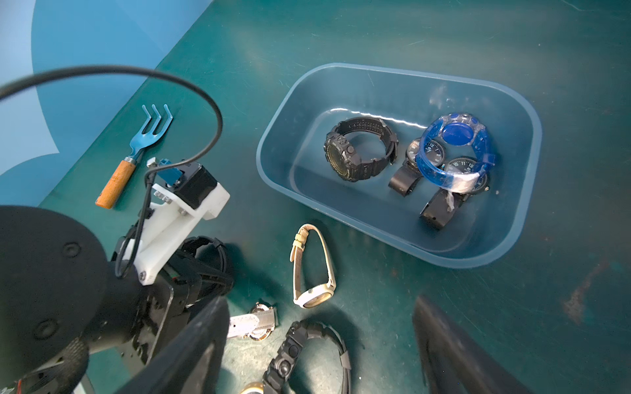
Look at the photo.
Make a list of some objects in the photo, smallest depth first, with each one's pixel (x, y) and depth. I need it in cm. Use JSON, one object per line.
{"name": "black wristwatch", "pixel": [279, 370], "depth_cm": 17.4}
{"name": "beige strap watch", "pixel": [316, 295], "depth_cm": 20.7}
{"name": "black wristwatch", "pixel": [441, 208], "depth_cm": 21.6}
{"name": "blue transparent watch", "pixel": [458, 129], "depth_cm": 23.0}
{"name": "black wristwatch", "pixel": [404, 180], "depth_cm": 23.6}
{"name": "black wristwatch", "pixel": [342, 157], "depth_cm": 24.5}
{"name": "blue plastic bin", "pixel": [290, 159], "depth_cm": 29.7}

